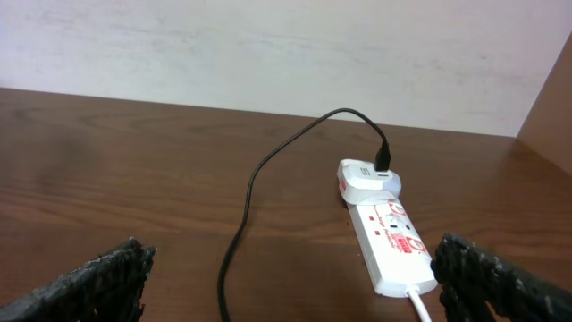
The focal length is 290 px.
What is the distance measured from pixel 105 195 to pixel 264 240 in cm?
20.5

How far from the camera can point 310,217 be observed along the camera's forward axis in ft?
1.179

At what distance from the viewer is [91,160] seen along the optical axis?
41.2cm

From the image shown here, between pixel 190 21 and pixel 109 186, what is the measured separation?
12.82 inches

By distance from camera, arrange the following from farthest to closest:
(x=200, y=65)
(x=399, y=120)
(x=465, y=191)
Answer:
1. (x=399, y=120)
2. (x=200, y=65)
3. (x=465, y=191)

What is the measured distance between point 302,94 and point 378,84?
15.3cm

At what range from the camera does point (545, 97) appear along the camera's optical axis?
0.574 metres

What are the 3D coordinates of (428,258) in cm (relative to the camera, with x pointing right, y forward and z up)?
(14.7, 29.1, -9.9)

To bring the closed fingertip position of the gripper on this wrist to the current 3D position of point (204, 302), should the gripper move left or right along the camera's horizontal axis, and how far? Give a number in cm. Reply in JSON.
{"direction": "left", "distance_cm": 6.9}

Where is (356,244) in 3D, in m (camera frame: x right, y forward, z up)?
(0.083, 0.329, -0.096)

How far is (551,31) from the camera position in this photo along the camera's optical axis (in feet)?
1.729

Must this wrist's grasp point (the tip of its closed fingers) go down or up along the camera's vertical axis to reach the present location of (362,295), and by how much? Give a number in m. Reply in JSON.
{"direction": "down", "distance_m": 0.094}

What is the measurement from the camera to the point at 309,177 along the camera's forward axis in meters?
0.431

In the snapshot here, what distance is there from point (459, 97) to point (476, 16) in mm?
151

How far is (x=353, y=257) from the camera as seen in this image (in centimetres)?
31.4

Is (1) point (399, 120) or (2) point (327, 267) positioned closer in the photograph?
(2) point (327, 267)

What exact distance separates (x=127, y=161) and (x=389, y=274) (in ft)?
1.223

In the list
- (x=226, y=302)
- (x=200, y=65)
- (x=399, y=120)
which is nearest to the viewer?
(x=226, y=302)

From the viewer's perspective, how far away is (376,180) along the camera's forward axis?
339 millimetres

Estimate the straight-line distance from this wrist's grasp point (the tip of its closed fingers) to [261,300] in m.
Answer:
0.190

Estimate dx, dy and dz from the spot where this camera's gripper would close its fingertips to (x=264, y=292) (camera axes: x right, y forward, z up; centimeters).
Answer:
(-1.7, 17.2, -8.8)

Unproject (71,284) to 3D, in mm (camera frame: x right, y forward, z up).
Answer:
(-47, 63, -28)

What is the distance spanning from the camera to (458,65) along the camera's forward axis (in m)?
0.561

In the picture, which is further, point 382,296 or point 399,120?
point 399,120

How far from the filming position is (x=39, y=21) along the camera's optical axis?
0.517 metres

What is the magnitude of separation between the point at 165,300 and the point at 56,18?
551 mm

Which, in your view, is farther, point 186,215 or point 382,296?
point 186,215
